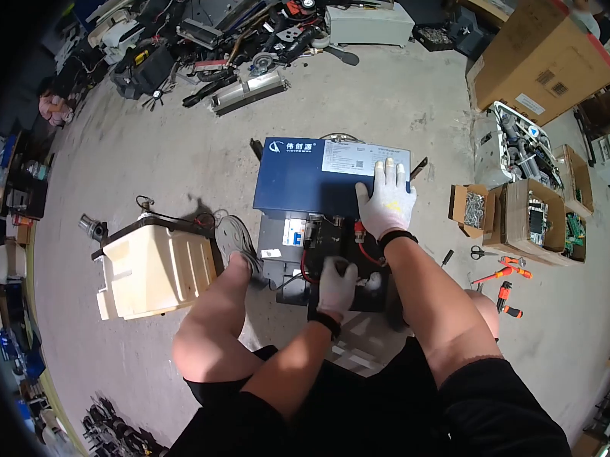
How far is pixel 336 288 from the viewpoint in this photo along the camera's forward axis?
46.8 centimetres

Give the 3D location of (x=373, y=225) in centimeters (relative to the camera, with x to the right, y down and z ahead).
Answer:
(13.4, -0.6, 45.0)

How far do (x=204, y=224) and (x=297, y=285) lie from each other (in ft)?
1.29

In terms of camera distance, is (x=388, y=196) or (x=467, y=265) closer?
(x=388, y=196)

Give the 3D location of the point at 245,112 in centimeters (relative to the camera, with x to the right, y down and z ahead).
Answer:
(-28.5, -53.3, 95.7)

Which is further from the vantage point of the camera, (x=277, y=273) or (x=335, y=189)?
(x=277, y=273)

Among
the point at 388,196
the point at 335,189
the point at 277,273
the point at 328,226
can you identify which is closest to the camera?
the point at 388,196

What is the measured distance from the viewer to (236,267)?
69.5 cm

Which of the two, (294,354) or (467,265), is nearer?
(294,354)

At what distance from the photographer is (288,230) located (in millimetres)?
638

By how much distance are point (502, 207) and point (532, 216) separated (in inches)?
5.41

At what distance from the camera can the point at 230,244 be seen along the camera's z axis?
0.79m

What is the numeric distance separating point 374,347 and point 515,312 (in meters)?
0.69

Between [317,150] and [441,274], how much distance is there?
1.221 ft

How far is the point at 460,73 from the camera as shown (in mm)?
857

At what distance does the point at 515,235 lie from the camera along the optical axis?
0.56 metres

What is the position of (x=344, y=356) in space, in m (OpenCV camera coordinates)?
(0.131, 0.462, 0.743)

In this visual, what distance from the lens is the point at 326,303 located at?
458 mm

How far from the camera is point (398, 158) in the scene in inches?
19.35

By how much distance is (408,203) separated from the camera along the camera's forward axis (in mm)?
457

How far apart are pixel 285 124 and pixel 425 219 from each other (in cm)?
69.1

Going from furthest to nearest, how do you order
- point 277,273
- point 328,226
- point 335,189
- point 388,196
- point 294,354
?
point 277,273 → point 328,226 → point 335,189 → point 388,196 → point 294,354

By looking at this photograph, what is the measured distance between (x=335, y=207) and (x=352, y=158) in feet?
0.39
